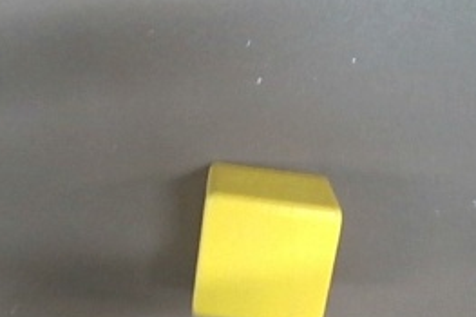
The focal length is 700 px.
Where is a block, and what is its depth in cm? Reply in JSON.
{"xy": [266, 247], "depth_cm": 26.0}
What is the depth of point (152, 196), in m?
0.310
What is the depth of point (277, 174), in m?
0.294
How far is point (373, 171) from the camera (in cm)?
29.9
